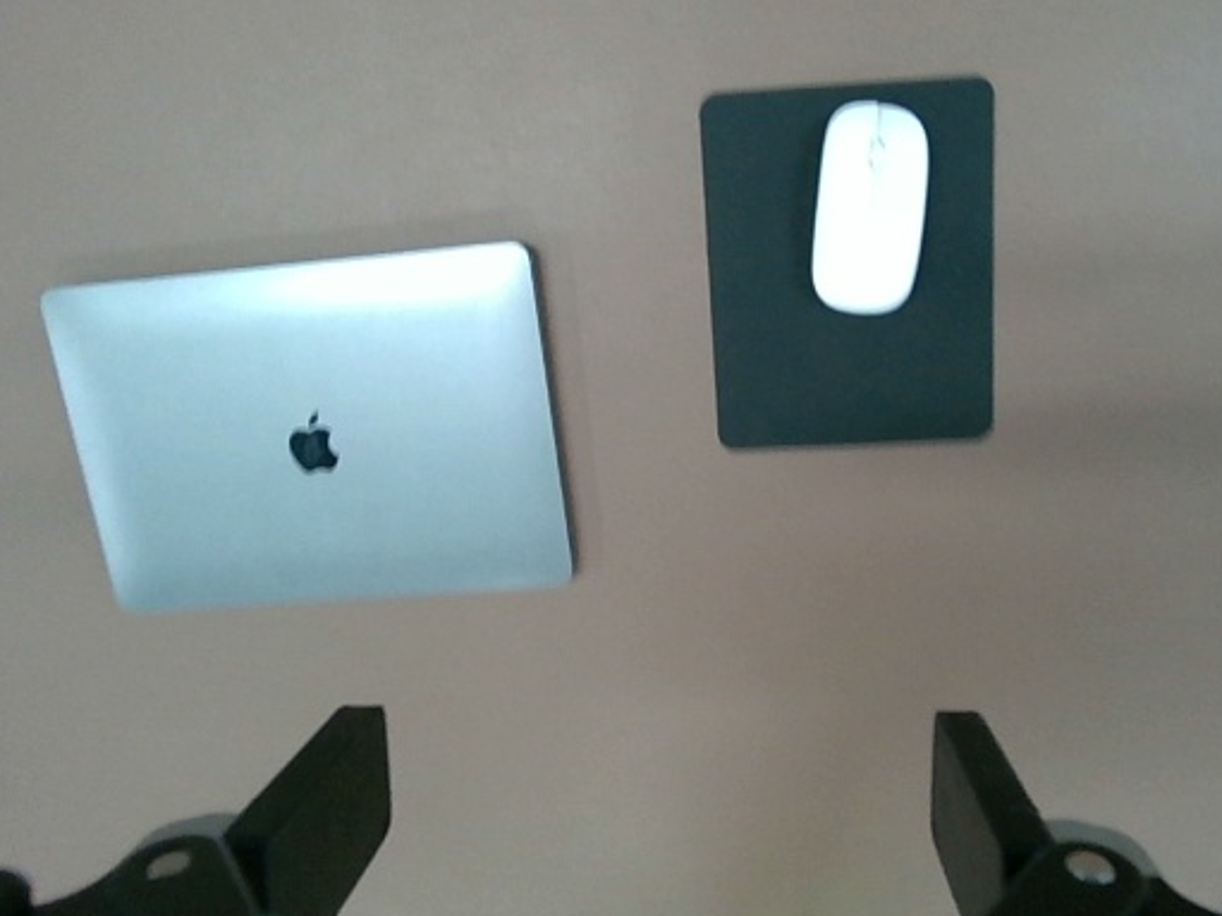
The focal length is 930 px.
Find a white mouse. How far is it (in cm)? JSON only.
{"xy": [871, 187], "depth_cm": 49.8}
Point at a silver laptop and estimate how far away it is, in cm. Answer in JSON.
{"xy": [314, 431], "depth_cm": 56.7}
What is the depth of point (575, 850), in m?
0.634
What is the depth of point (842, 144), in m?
0.496
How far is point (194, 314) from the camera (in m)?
0.555
